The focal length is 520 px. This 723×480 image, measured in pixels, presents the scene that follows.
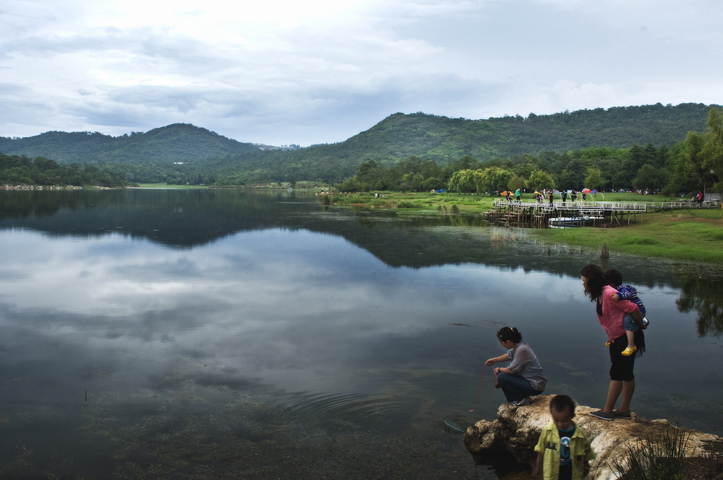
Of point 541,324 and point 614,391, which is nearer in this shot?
point 614,391

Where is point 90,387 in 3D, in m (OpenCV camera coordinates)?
(-5.06, 2.75, 9.66)

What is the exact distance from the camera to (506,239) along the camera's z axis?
3450 cm

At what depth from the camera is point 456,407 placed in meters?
8.86

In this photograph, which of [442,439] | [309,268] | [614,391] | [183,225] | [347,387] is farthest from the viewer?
[183,225]

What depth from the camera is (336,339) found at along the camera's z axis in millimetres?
12719

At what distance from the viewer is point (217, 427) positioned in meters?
8.17

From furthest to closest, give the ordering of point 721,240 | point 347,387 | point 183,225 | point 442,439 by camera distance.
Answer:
1. point 183,225
2. point 721,240
3. point 347,387
4. point 442,439

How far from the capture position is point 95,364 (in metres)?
10.8

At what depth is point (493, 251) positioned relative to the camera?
28406 millimetres

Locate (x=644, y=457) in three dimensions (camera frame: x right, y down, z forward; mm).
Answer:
(2891, 2221, 5270)

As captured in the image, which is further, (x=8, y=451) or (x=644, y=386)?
(x=644, y=386)

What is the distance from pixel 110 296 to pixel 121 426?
33.1 ft

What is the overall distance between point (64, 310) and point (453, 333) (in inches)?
448

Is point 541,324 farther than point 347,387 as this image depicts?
Yes

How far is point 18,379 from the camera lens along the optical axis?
9945 mm

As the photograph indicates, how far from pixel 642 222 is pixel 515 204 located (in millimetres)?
13408

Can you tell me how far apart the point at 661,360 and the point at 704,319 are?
4.45 meters

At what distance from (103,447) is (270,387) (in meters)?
3.04

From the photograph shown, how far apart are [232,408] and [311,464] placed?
7.45ft

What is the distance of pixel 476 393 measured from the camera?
9.40m

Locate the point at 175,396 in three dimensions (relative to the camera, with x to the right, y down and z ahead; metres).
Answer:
(-3.34, 2.81, 9.27)

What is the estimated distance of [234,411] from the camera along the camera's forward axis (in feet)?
28.7
